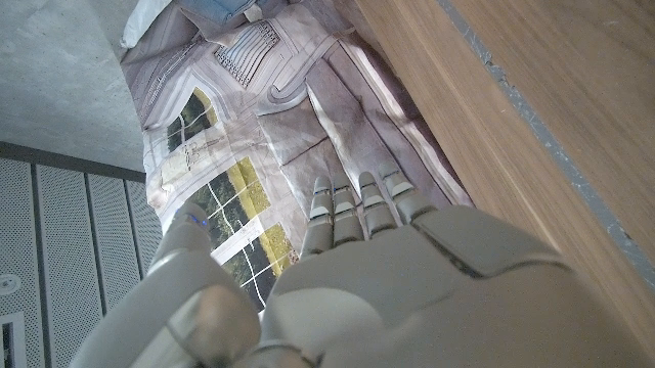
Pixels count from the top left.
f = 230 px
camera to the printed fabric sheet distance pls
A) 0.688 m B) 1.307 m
A
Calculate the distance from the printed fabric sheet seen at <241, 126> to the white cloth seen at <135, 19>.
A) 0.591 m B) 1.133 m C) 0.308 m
A
